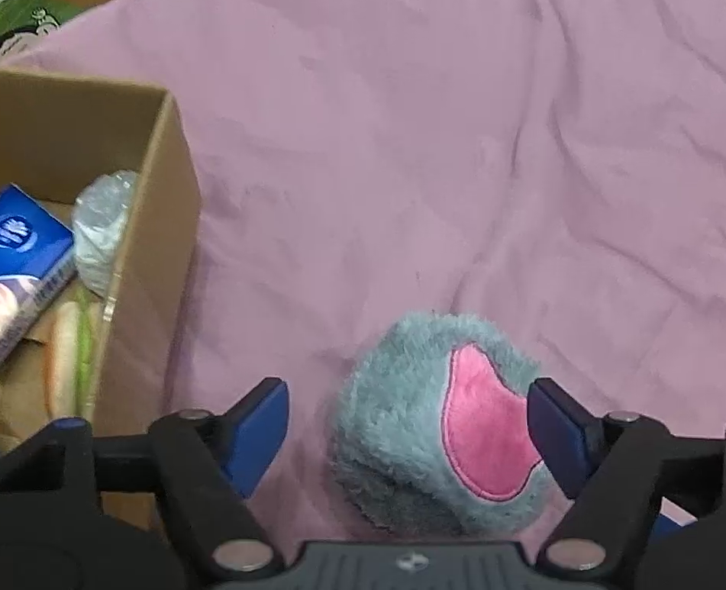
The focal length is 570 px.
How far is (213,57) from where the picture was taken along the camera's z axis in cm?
28.7

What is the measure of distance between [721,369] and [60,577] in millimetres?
302

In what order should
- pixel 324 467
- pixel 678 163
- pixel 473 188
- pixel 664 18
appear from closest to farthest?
pixel 324 467 < pixel 473 188 < pixel 678 163 < pixel 664 18

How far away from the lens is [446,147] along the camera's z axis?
11.28 inches

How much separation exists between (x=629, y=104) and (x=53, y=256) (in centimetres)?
33.4

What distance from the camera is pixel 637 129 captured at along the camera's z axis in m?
0.312

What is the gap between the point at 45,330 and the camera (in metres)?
0.215

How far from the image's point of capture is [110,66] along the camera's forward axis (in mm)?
274

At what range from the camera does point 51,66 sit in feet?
0.871

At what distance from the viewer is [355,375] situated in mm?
196

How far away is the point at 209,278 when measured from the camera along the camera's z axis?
244 millimetres

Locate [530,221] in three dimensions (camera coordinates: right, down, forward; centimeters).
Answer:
(8.3, -3.6, 27.2)

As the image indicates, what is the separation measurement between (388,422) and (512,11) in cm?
28.9

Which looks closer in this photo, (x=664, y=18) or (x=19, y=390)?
(x=19, y=390)

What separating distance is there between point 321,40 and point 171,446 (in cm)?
27.3

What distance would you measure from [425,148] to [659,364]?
163mm

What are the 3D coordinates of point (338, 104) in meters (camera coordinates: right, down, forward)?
(-0.014, -0.100, 0.289)

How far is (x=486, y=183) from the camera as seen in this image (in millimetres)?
280

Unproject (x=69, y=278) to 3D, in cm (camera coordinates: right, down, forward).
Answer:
(-12.7, -0.5, 22.1)

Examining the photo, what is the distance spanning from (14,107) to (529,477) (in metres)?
0.228

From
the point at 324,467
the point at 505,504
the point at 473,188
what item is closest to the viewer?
the point at 505,504

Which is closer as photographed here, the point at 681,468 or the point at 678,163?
the point at 681,468
